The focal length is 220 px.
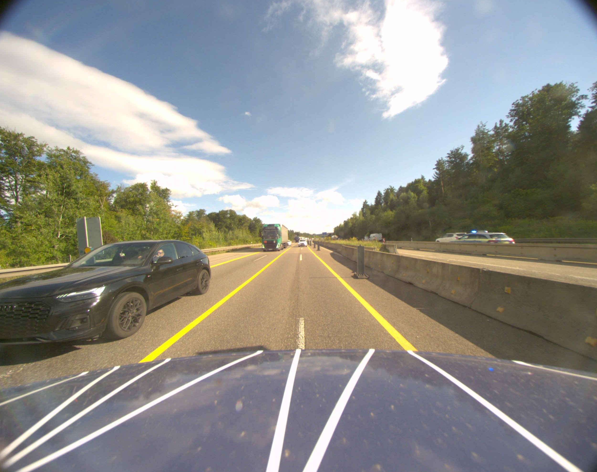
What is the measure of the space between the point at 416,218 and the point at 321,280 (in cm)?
5399

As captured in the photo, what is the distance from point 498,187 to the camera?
171 ft

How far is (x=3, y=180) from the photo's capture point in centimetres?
4407

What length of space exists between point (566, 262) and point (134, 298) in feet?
51.8

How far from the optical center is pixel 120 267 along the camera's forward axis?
5.01 m

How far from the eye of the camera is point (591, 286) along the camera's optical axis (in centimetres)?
585

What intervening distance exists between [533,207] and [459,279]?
46004mm

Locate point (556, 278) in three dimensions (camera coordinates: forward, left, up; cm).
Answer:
(695, -831, -137)

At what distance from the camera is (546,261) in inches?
405

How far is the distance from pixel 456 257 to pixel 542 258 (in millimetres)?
3905

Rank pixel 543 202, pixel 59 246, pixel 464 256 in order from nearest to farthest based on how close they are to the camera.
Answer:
pixel 464 256
pixel 59 246
pixel 543 202

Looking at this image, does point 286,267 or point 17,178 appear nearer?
point 286,267

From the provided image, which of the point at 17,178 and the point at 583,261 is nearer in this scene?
the point at 583,261

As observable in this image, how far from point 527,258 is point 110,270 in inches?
686

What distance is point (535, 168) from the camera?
162 ft

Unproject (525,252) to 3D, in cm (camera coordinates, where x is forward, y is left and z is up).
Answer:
(1138, -1194, -87)

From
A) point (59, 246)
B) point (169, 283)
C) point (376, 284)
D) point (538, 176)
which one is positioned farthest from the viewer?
point (538, 176)

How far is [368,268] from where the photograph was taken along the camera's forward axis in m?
10.8

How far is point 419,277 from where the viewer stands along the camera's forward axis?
21.0 ft

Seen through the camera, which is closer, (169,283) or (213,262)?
(169,283)

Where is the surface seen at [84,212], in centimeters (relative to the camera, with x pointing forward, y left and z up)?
(2284, 2237, 239)

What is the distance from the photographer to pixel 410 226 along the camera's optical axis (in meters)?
55.0

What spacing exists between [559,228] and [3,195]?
288 ft
